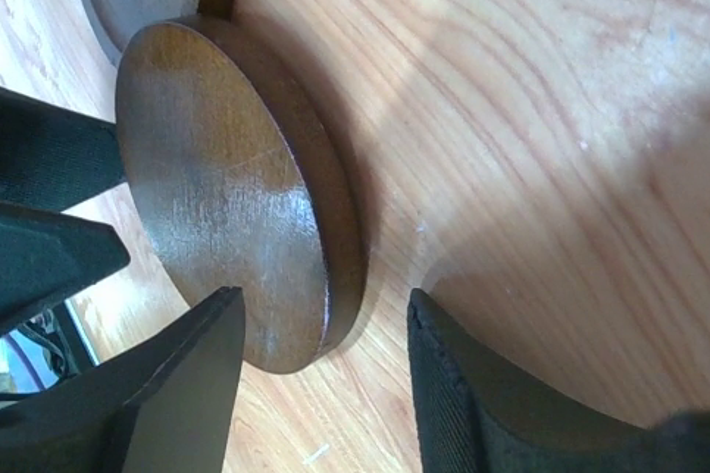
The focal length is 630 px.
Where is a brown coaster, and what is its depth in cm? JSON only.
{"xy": [237, 182], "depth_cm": 16.8}
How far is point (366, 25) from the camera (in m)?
0.14
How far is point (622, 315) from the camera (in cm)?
10.9
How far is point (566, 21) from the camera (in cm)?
10.3
